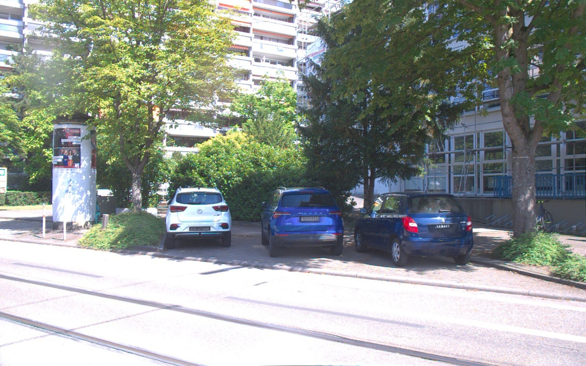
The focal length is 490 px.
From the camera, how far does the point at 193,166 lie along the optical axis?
22549 mm

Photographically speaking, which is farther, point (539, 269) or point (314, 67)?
point (314, 67)

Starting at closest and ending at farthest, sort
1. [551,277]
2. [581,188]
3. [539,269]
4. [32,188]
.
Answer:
[551,277]
[539,269]
[581,188]
[32,188]

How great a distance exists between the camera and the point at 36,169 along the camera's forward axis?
1548 inches

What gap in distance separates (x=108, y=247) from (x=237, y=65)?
22.7 feet

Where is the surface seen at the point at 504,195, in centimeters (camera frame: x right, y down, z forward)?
(931, 65, 2215)

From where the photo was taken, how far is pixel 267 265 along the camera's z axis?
10.6 meters

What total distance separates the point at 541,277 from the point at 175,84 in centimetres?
1370

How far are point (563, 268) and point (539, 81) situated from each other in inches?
164

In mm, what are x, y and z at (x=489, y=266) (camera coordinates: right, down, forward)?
(3901, 1680, 10023)

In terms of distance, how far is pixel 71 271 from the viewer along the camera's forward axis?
919 cm

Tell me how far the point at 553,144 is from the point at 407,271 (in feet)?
45.2

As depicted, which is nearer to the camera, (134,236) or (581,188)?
(134,236)

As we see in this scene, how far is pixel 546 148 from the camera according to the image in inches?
873

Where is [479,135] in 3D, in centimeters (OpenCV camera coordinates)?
(851, -197, 2305)

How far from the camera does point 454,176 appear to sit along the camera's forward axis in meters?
24.5

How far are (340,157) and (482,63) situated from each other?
17.9ft

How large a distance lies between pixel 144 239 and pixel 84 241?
237 cm

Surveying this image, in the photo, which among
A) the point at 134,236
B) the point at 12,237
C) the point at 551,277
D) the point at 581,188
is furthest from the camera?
the point at 581,188

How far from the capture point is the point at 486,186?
23251 mm

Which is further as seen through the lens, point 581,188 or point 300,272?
point 581,188

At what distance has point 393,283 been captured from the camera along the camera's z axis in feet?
27.9

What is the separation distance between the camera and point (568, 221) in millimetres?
17582
